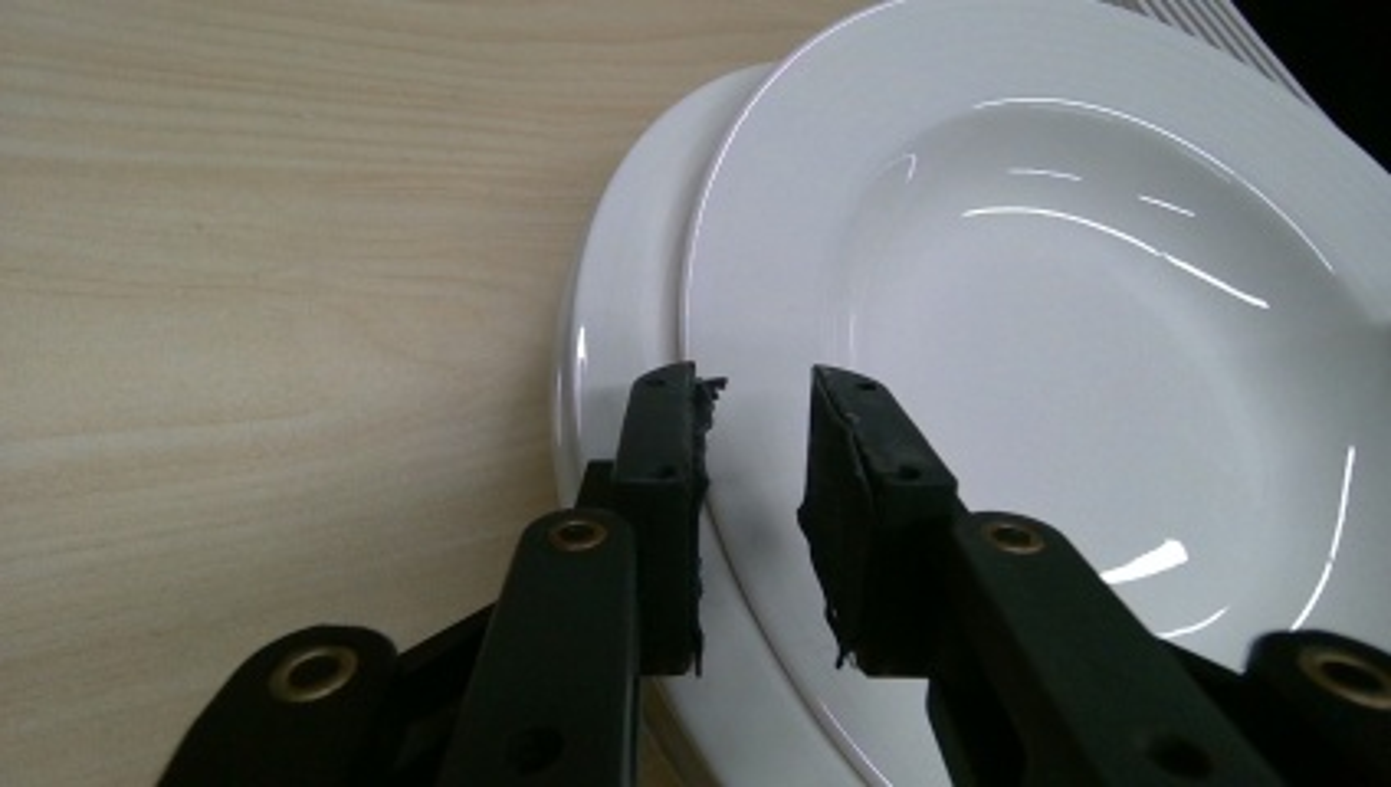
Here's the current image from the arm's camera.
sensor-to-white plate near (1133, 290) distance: 7.7 inches
